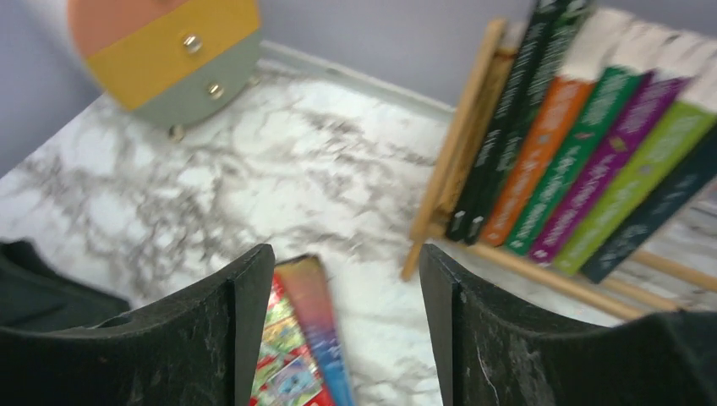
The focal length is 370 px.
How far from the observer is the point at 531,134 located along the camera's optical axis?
0.917 ft

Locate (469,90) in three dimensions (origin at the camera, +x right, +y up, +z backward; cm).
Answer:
(8.8, 9.3, -29.5)

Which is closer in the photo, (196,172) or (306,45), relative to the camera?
(196,172)

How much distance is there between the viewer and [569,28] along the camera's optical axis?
0.23 metres

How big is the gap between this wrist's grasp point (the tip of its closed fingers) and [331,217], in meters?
0.33

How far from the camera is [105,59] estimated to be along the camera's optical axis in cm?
40.5

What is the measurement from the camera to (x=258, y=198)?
19.64 inches

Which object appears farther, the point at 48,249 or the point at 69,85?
the point at 69,85

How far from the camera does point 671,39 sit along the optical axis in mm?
280

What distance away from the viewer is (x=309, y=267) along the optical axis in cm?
40.8

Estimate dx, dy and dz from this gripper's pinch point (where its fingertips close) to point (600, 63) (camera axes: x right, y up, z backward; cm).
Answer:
(17.2, 11.7, -10.1)

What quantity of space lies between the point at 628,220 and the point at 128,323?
35.0cm

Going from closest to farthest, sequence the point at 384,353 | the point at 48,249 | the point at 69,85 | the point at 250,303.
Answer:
the point at 250,303 → the point at 384,353 → the point at 48,249 → the point at 69,85

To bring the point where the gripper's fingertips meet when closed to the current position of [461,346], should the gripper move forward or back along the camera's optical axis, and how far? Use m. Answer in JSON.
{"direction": "back", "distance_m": 0.060}

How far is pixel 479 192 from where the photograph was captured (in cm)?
31.2

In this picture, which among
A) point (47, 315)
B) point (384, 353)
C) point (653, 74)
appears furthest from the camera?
point (384, 353)

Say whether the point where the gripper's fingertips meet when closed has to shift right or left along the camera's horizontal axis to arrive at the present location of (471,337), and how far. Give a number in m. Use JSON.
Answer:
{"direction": "right", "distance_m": 0.031}

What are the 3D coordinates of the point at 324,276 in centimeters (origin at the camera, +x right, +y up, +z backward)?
(-4.1, -7.7, -40.2)

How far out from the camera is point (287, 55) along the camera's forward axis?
643 millimetres

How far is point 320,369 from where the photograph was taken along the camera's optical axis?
1.173ft

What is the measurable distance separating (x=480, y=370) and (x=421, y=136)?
1.598 feet

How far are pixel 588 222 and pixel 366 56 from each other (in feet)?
1.34

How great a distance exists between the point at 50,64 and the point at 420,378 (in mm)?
699

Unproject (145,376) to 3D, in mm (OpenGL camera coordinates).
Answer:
(-36, -28, -60)

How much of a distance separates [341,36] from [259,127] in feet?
0.63

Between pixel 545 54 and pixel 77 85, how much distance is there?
706 mm

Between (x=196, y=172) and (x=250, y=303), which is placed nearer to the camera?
(x=250, y=303)
